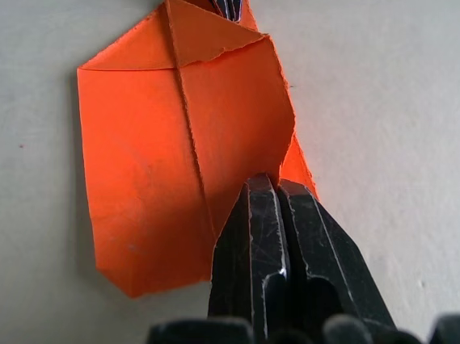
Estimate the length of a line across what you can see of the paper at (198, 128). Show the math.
Physical size ≈ 7.3 cm
Endpoints: (84, 159), (290, 105)
Size in the image = sqrt((290 - 84)^2 + (159 - 105)^2) = 213 px
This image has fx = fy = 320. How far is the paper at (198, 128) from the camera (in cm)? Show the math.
Depth = focal length * physical size / size in the image = 320 * 7.3 / 213 = 11.0 cm
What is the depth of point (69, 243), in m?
0.093
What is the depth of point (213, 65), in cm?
12.5
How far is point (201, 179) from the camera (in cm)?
10.9
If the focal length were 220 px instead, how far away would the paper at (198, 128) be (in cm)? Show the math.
Depth = focal length * physical size / size in the image = 220 * 7.3 / 213 = 7.5 cm
